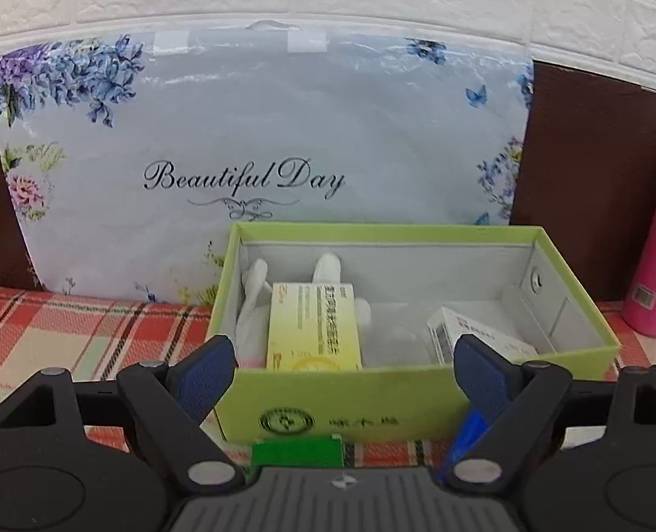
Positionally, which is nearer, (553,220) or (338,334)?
(338,334)

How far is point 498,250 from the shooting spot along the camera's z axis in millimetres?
395

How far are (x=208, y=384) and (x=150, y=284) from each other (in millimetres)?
344

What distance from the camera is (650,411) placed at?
0.072 m

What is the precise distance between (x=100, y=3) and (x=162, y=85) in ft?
0.333

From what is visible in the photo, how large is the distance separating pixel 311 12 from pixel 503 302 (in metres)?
0.324

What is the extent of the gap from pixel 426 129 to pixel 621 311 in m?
0.298

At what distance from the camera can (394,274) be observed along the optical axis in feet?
1.329

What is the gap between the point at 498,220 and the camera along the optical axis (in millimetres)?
392

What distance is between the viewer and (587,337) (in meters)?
0.301

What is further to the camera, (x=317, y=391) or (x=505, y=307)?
(x=505, y=307)

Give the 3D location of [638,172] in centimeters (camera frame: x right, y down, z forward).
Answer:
(31.1, -8.9, 36.7)

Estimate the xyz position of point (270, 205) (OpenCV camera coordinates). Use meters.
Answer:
(-0.049, -0.052, 0.381)

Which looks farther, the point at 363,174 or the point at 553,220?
the point at 553,220

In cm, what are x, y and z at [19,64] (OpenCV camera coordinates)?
(-27.8, -17.2, 30.2)

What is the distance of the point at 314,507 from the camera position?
0.057 m

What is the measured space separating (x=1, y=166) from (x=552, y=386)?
1.529ft

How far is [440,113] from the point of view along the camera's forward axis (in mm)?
337

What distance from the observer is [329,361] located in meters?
0.312

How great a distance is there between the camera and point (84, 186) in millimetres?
364
